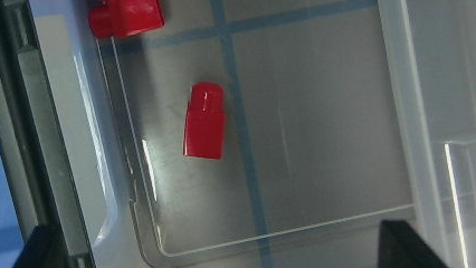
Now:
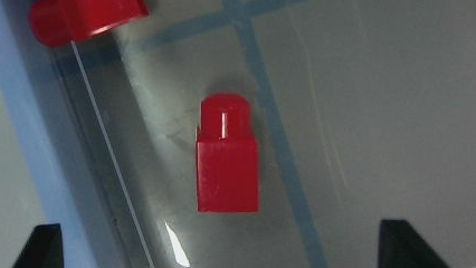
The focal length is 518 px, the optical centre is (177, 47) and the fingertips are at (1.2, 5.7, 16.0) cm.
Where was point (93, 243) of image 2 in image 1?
[113, 169]
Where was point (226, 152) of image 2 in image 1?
[204, 119]
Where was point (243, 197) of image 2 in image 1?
[211, 149]
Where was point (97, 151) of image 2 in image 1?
[119, 110]
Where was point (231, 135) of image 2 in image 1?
[209, 109]
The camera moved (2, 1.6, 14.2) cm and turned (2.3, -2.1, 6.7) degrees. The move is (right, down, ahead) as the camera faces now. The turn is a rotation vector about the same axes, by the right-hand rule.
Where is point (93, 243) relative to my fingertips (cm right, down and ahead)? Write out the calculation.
Match in image 1: (113, 169)
Lens distortion: small
Without the rotation = (113, 169) rotated by (-2.3, 2.1, -6.7) degrees = (148, 196)
Parallax in x = 148 − 93 = 55 px
Pixels from centre = 148 − 177 = -29 px
Depth = (focal length × move right − pixels from centre × move ahead) / parallax = (518 × 2 − (-29) × 14.2) / 55 = (1036 − (-411.8)) / 55 = 1447.8 / 55 = 26.3 cm
Right of the camera = (x − centre x) × depth / focal length = (93 − 177) × 26.3 / 518 = -4.3 cm
Down from the camera = (y − centre y) × depth / focal length = (243 − 47) × 26.3 / 518 = 10.0 cm
Offset = (right, down, depth) − fingertips = (-4.3, 10.0, 26.3) − (1.2, 5.7, 16.0) = (-5.5, 4.3, 10.3) cm
Between the fingers? no
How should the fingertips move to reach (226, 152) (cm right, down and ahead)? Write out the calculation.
Match in image 1: (204, 119)
Lens distortion: small
Without the rotation = (204, 119) rotated by (-2.3, 2.1, -6.7) degrees = (233, 136)
Parallax in y = 136 − 152 = -16 px
Pixels from centre = 136 − 47 = 89 px
Depth = (focal length × move down − pixels from centre × move ahead) / parallax = (518 × 1.6 − 89 × 14.2) / (-16) = (828.8 − 1263.8) / (-16) = -435 / (-16) = 27.2 cm
Right of the camera = (x − centre x) × depth / focal length = (226 − 177) × 27.2 / 518 = 2.6 cm
Down from the camera = (y − centre y) × depth / focal length = (152 − 47) × 27.2 / 518 = 5.5 cm
Offset = (right, down, depth) − fingertips = (2.6, 5.5, 27.2) − (1.2, 5.7, 16.0) = (1.4, -0.2, 11.2) cm
Between the fingers? no
